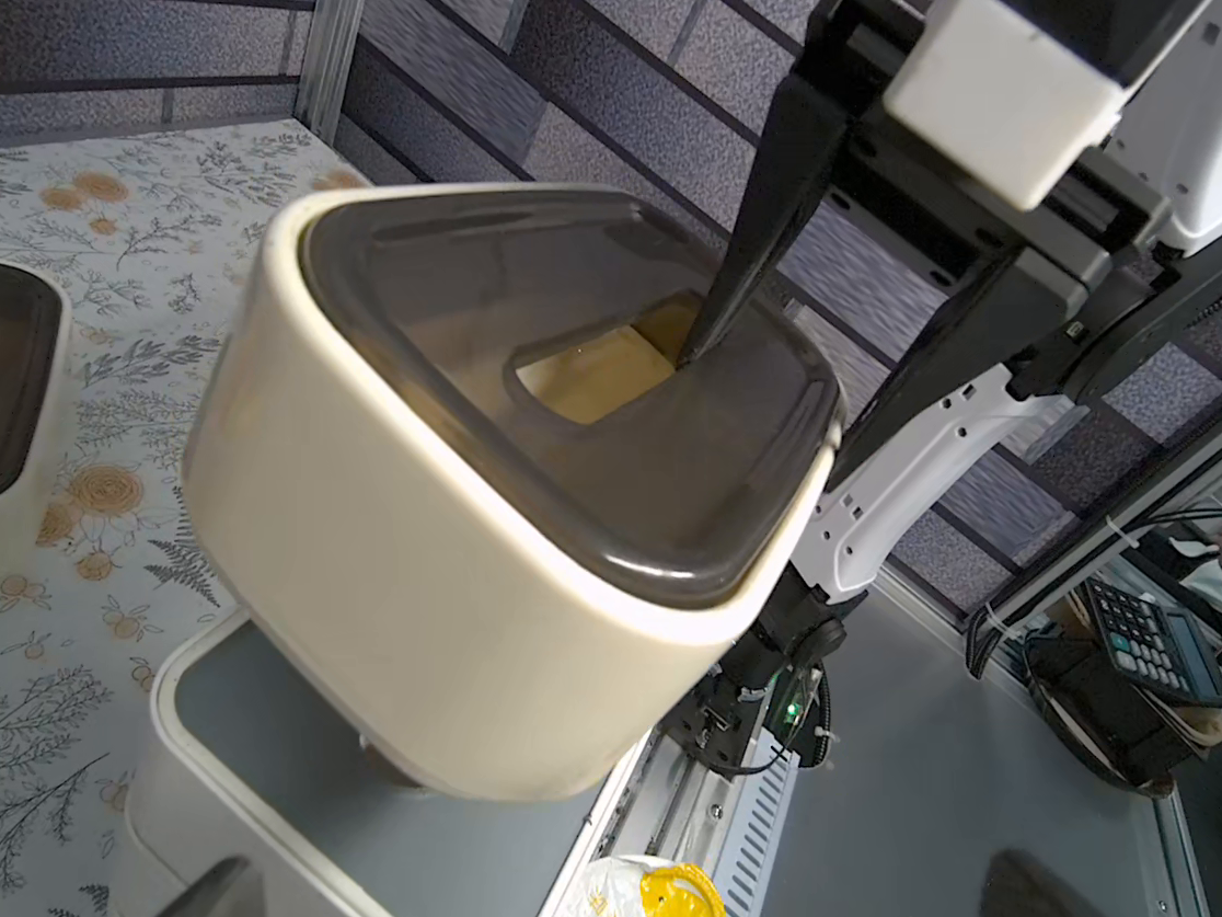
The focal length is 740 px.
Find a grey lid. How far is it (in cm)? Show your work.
Location: (453, 861)
Edges: (176, 712), (551, 890)
Apparent span = sqrt((551 - 176)^2 + (890 - 712)^2) = 415 px
Physical span ≈ 10.8 cm
Distance = focal length * physical span / apparent span = 740 * 10.8 / 415 = 19.3 cm
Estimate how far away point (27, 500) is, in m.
0.390
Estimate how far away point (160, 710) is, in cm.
18.5
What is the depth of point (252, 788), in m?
0.184
